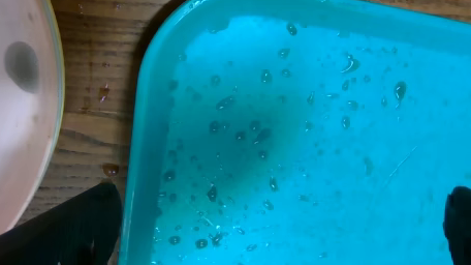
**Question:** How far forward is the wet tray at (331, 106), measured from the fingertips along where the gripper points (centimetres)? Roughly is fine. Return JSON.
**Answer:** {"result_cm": 8}

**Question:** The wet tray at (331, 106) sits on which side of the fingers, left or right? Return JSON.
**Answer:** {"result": "right"}

